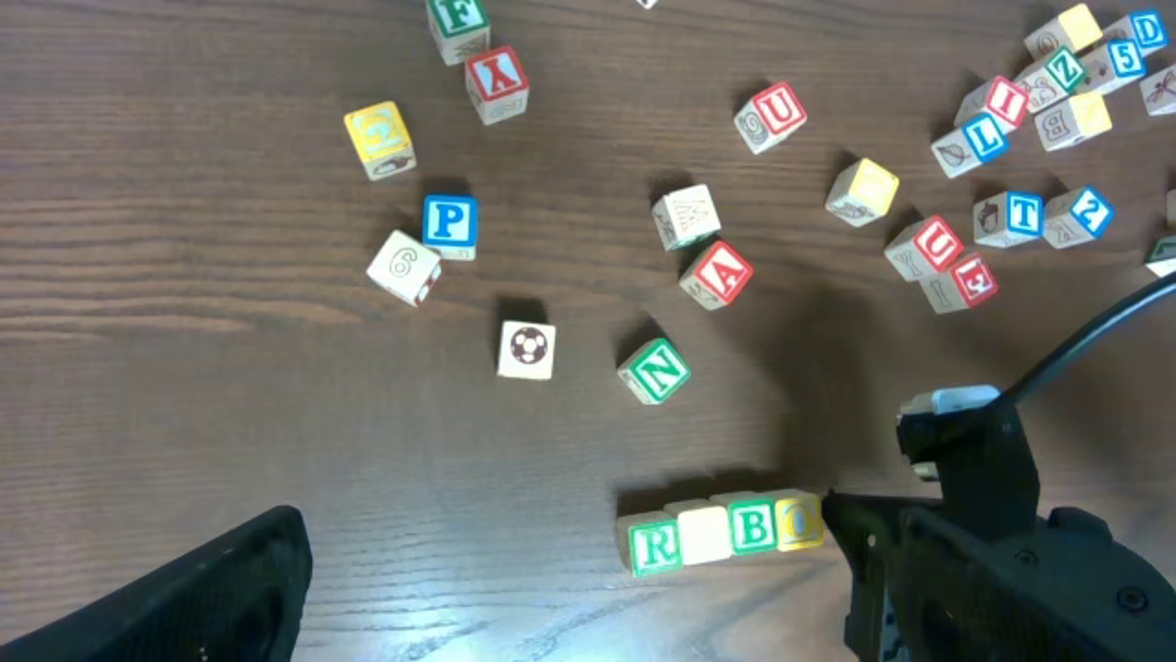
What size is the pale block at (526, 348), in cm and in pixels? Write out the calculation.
True span: about 3.0 cm
Edges: (524, 377), (529, 324)
Apparent span = sqrt((529 - 524)^2 + (377 - 324)^2) = 53 px
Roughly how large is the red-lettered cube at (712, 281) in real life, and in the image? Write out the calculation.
True span: about 3.7 cm
Edges: (696, 298), (739, 255)
Apparent span = sqrt((739 - 696)^2 + (298 - 255)^2) = 61 px
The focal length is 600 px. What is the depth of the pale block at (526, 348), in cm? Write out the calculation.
Distance = focal length * true span / apparent span = 600 * 3.0 / 53 = 34.0 cm
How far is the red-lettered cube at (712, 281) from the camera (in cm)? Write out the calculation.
Distance = focal length * true span / apparent span = 600 * 3.7 / 61 = 36.4 cm
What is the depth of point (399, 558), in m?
0.342
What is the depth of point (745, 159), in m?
0.415
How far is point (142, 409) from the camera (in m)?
0.326
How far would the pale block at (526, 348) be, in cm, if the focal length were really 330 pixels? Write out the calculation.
Distance = focal length * true span / apparent span = 330 * 3.0 / 53 = 18.7 cm
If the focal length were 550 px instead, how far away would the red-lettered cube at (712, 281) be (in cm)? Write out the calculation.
Distance = focal length * true span / apparent span = 550 * 3.7 / 61 = 33.4 cm
